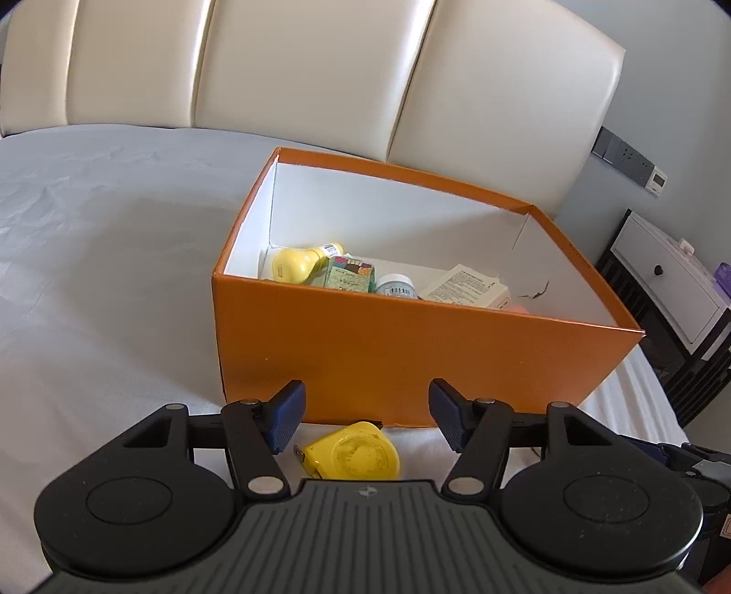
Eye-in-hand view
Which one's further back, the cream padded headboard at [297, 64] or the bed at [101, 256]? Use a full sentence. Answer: Depth comparison of the cream padded headboard at [297, 64] and the bed at [101, 256]: the farther is the cream padded headboard.
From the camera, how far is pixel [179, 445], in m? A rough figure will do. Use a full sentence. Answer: In camera coordinates, pixel [179, 445] has a depth of 0.07 m.
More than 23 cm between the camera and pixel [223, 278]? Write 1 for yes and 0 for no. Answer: 0
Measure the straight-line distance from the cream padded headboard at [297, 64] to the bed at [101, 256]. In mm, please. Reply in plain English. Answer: Straight-line distance, the cream padded headboard at [297, 64] to the bed at [101, 256]: 543 mm.
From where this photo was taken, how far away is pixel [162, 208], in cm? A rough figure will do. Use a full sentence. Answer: Looking through the camera, pixel [162, 208] is about 38 cm away.
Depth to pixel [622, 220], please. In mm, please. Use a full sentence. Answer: The distance from the camera to pixel [622, 220] is 810 mm.
